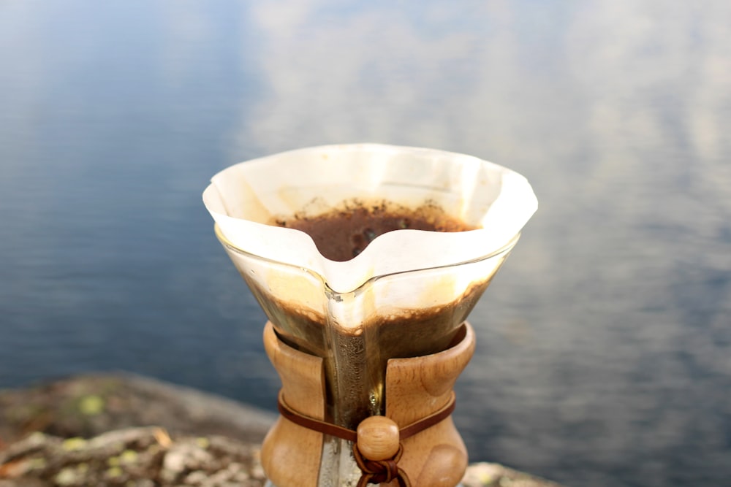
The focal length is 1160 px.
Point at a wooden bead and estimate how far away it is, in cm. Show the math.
Pixel: (378, 438)
Opposite edges: (373, 416), (382, 459)
Size in pixels = √((382 - 373)² + (459 - 416)²) = 44 px
True size ≈ 1.8 cm
Depth = focal length · true size / size in pixels = 1160 · 1.8 / 44 = 47.5 cm
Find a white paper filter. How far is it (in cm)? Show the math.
Pixel: (370, 182)
Opposite edges: (206, 205), (536, 205)
Size in pixels = 536 - 206 = 330 px
True size ≈ 15.2 cm
Depth = focal length · true size / size in pixels = 1160 · 15.2 / 330 = 53.4 cm
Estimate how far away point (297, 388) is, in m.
0.502
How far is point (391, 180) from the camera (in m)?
0.552
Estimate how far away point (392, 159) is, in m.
0.552
